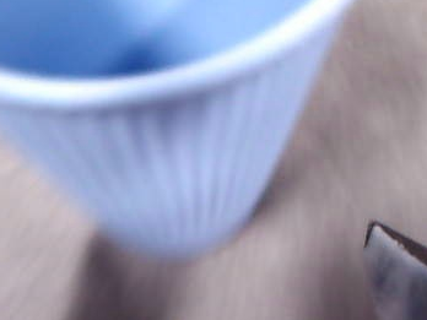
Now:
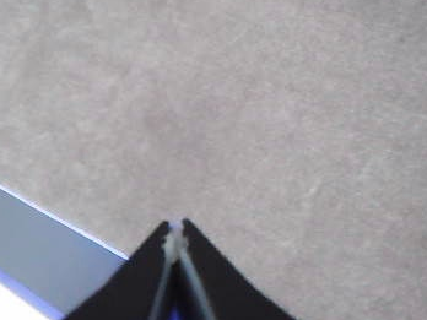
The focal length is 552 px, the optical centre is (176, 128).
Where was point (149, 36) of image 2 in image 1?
out of view
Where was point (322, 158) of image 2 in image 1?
out of view
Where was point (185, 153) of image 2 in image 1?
out of view
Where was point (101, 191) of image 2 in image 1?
out of view
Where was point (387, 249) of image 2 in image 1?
out of view
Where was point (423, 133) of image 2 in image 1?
out of view
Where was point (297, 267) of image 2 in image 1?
out of view
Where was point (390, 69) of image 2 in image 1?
out of view
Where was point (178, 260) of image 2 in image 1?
on the gripper
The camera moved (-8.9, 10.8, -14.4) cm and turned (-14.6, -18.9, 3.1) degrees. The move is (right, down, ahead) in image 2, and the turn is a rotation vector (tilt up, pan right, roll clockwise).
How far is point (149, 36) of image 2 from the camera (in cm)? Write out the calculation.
Same point in image 1: out of view, so can't triangulate
Depth by eye ≈ 36.0 cm
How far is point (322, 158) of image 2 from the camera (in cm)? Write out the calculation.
Same point in image 1: out of view, so can't triangulate
Depth by eye ≈ 29.4 cm
